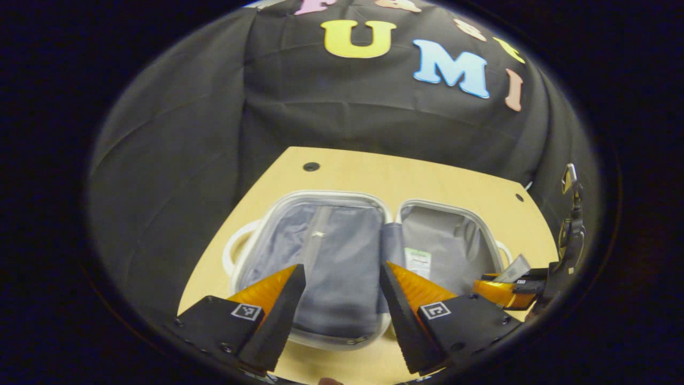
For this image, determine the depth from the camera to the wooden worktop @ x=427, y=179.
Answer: 553 mm.
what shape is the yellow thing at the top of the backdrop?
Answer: It's shaped like a capital letter U.
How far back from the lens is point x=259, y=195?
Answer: 462 mm.
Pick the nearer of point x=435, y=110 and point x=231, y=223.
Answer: Point x=231, y=223.
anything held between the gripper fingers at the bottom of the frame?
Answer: No, the fingers are apart with nothing held between them.
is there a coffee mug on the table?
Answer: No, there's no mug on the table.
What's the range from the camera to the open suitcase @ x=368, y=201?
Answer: 345 mm.
